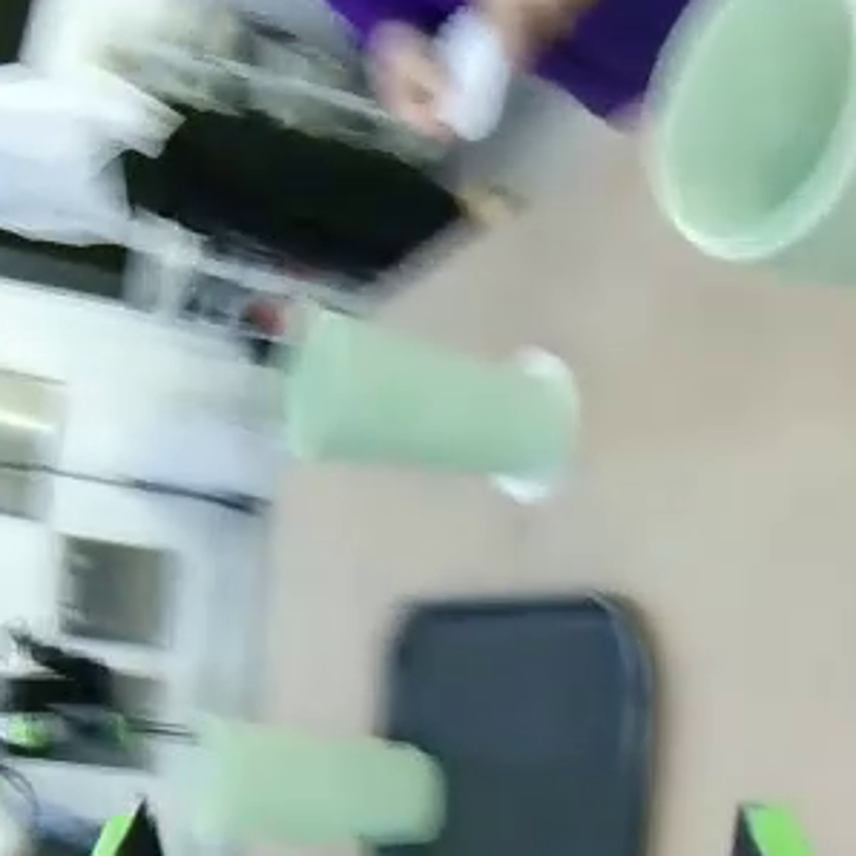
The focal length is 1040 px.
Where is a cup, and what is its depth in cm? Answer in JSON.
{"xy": [280, 782], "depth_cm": 66.7}
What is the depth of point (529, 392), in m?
0.625
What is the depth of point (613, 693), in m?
0.545
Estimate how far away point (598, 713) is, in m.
0.554
